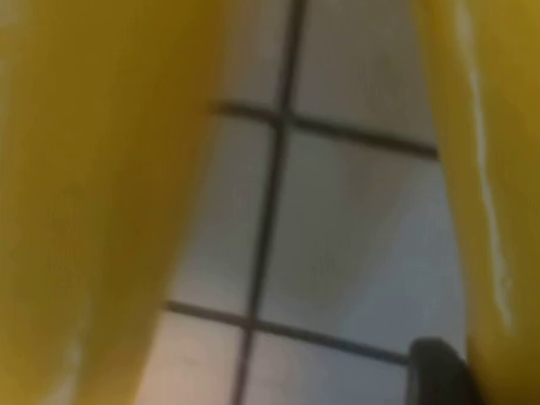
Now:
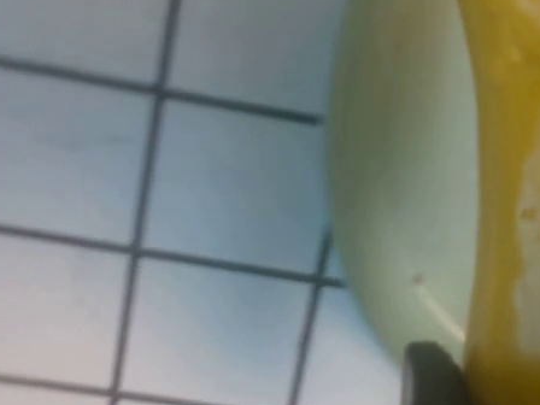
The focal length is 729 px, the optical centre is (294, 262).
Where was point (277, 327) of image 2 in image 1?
out of view
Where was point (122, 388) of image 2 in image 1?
out of view
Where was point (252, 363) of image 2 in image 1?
out of view
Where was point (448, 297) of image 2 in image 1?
out of view
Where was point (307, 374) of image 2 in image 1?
out of view
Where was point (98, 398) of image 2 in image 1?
out of view
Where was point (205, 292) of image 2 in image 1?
out of view
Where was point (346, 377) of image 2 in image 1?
out of view
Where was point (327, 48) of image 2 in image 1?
out of view
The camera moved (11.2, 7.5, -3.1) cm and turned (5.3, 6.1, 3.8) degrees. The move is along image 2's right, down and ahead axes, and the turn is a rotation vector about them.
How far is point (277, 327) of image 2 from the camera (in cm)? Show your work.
Same point in image 1: out of view, so can't triangulate
Depth ≈ 19.5 cm
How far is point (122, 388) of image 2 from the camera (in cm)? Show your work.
Same point in image 1: out of view, so can't triangulate
Depth ≈ 19.8 cm
